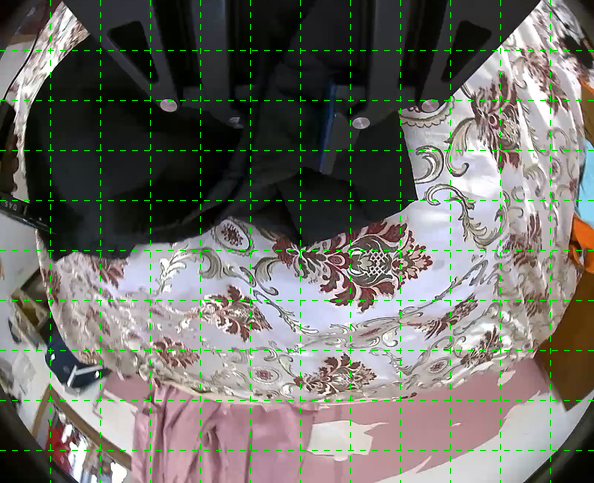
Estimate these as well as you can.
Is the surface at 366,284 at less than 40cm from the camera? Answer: yes
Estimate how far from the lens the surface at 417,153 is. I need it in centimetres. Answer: 20.1cm
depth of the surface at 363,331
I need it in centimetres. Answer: 35.0cm
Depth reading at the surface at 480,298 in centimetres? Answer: 37.6cm
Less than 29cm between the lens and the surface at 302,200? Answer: yes
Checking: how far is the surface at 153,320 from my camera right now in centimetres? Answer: 42.9cm
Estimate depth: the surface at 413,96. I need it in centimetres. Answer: 6.7cm
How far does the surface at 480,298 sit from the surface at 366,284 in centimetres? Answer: 34.6cm
